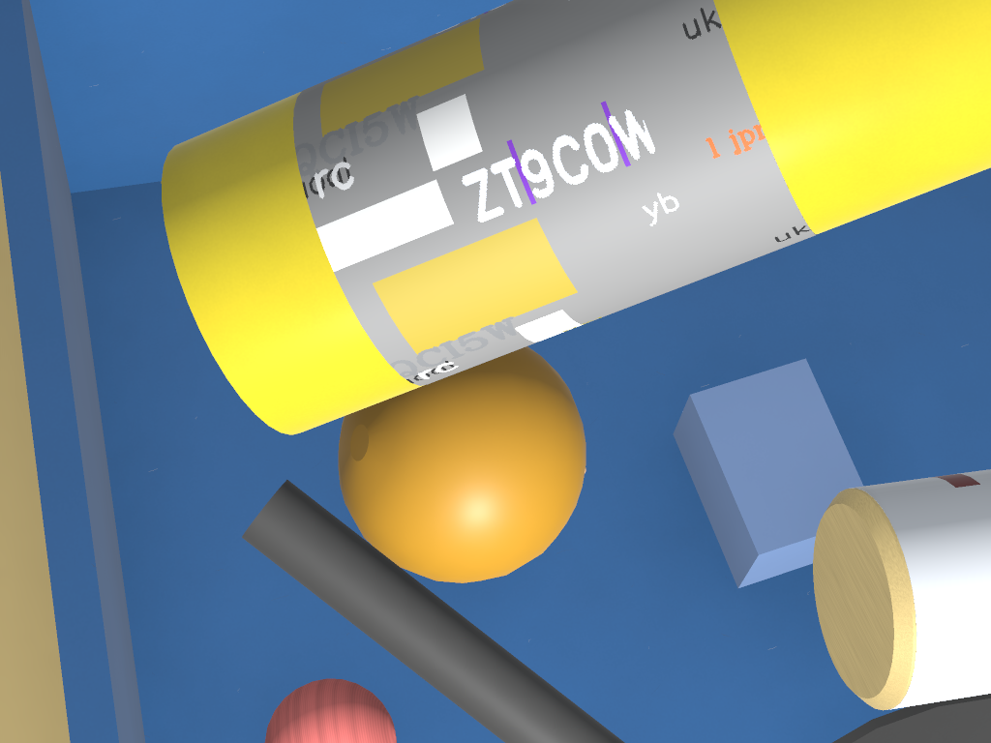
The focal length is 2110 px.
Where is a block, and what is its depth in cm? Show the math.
Location: (765, 467)
Edge pixels: (700, 500), (842, 440)
Apparent span = sqrt((842 - 700)^2 + (500 - 440)^2) = 154 px
Physical span: about 5.2 cm
Depth = focal length * physical span / apparent span = 2110 * 5.2 / 154 = 71.2 cm
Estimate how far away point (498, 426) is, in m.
0.598
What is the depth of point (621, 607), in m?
0.687
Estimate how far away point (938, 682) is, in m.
0.606
